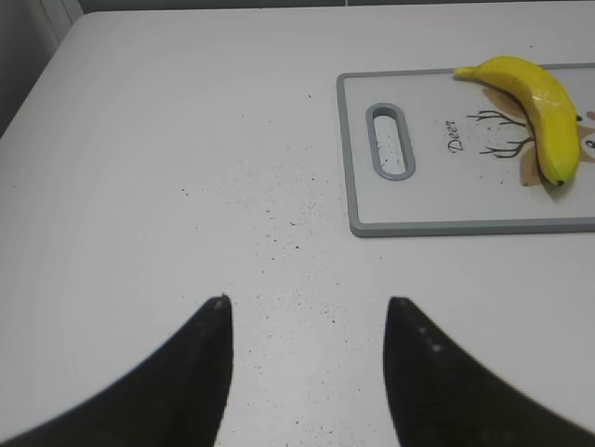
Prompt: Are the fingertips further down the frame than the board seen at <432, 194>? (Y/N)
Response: Y.

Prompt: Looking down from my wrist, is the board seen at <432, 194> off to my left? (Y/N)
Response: N

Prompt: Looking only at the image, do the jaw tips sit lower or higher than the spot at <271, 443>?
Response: The jaw tips are higher in the image.

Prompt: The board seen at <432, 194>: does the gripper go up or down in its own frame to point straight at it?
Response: Go down.

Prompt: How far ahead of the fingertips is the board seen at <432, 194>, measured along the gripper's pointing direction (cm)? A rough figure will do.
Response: About 30 cm, forward only.

